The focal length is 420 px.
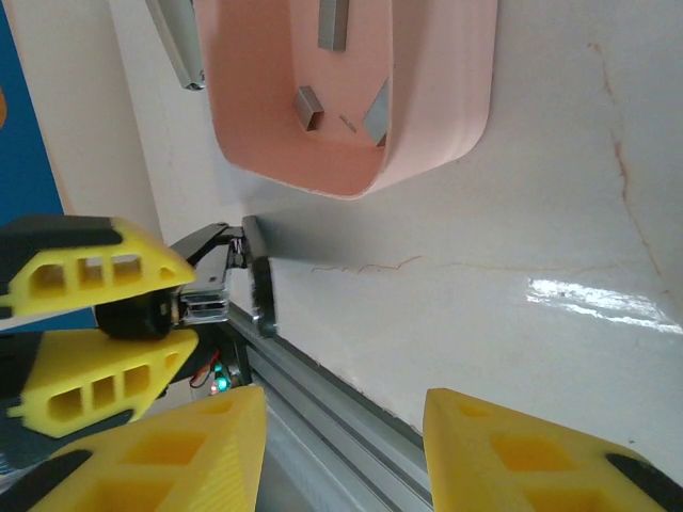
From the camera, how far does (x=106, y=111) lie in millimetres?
670

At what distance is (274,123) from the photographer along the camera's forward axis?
204 millimetres

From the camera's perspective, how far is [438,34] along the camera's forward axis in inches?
3.78

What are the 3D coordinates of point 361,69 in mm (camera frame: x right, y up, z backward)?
(8, 73, -163)

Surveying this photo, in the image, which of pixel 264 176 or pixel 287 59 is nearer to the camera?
pixel 264 176

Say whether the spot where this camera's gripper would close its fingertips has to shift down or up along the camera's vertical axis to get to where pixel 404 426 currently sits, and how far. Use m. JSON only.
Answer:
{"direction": "down", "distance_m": 0.049}

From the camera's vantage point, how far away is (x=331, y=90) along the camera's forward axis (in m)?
0.183

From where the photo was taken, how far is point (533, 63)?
0.353ft

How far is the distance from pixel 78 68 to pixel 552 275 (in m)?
0.761

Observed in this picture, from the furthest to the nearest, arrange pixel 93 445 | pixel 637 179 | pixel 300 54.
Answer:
pixel 300 54
pixel 637 179
pixel 93 445

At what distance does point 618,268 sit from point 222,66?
0.173 metres

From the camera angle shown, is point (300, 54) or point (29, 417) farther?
point (300, 54)

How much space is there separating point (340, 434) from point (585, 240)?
0.690 ft

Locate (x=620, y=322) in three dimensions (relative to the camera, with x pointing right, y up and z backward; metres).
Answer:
(0.071, -0.017, -0.105)

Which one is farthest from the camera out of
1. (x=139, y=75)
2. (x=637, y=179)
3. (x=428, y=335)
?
(x=139, y=75)

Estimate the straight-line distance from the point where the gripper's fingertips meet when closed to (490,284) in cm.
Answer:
6.9

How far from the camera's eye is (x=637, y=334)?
102 mm

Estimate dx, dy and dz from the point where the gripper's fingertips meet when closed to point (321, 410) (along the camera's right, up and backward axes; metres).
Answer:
(-0.014, -0.074, -0.198)

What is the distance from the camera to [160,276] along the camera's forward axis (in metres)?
0.159

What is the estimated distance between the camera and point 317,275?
24.1 cm

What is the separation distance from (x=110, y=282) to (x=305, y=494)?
30.3 cm

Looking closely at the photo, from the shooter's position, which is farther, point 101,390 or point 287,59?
point 287,59

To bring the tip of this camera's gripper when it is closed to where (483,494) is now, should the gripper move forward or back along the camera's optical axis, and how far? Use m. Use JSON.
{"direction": "back", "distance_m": 0.037}

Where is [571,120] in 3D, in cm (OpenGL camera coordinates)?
(5.7, 3.4, -10.3)

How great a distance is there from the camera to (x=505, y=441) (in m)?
0.070

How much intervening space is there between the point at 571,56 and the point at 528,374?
9.2cm

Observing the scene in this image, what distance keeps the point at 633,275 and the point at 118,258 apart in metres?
0.164
